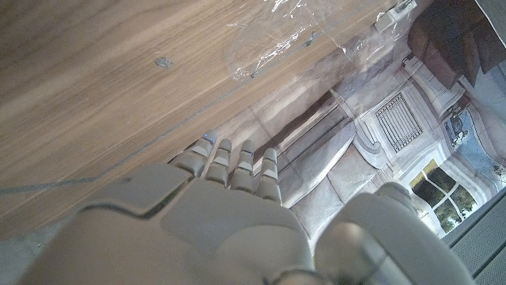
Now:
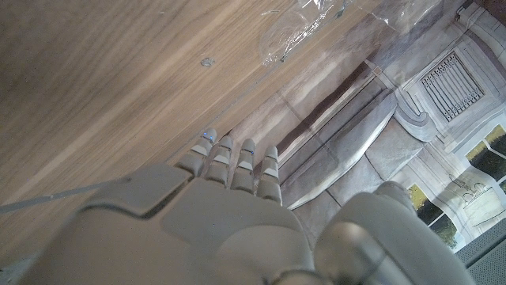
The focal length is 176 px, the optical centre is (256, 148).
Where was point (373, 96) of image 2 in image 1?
[336, 122]
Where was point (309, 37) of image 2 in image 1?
[280, 58]
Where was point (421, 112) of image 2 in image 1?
[375, 142]
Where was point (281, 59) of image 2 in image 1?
[251, 75]
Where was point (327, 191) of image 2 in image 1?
[291, 210]
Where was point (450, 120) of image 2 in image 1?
[397, 151]
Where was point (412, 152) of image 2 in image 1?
[367, 177]
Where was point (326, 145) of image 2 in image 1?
[292, 164]
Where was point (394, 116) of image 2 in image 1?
[353, 143]
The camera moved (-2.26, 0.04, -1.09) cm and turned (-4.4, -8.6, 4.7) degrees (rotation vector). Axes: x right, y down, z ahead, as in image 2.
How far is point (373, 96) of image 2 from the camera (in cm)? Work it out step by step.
Match in image 1: (336, 122)
Lens distortion: small
Without the rotation = (336, 122) rotated by (4.4, 8.6, -4.7) degrees = (369, 97)
Shift in x = 369 - 373 = -4 px, too small to triangulate
Depth: about 63.6 cm
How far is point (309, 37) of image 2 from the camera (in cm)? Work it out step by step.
Match in image 1: (280, 58)
Lens distortion: small, but non-square pixels can throw off triangulation
Depth: about 42.1 cm
